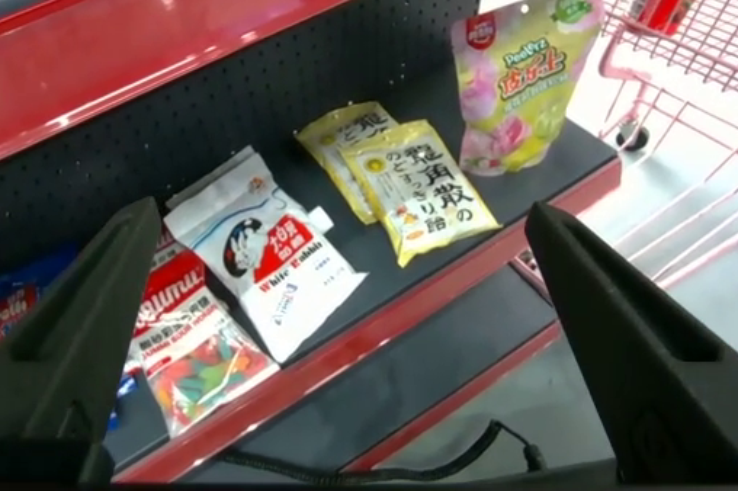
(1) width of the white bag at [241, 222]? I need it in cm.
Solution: 12.0 centimeters
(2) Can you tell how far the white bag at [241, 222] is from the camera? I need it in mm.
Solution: 555 millimeters
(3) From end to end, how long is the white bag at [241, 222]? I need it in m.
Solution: 0.210 meters
